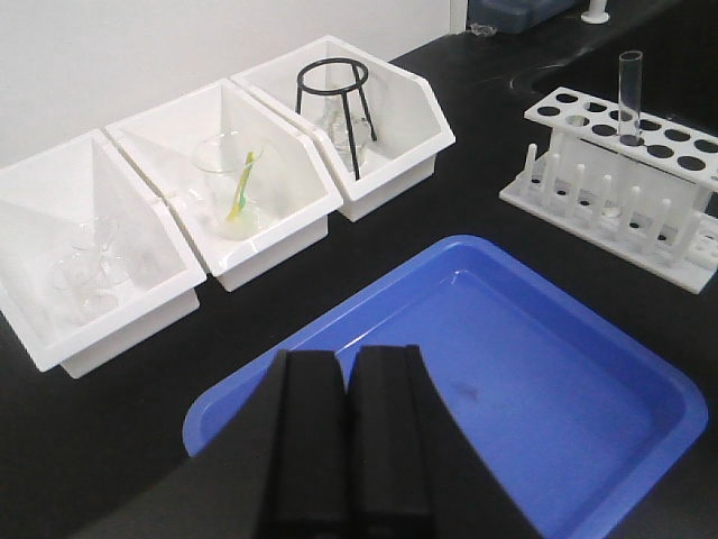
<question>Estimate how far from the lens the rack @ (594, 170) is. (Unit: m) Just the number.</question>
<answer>0.564</answer>
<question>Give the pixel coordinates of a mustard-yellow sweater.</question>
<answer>No mustard-yellow sweater in this image.</answer>
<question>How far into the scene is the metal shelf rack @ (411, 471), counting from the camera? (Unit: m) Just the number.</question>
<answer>Not in frame.</answer>
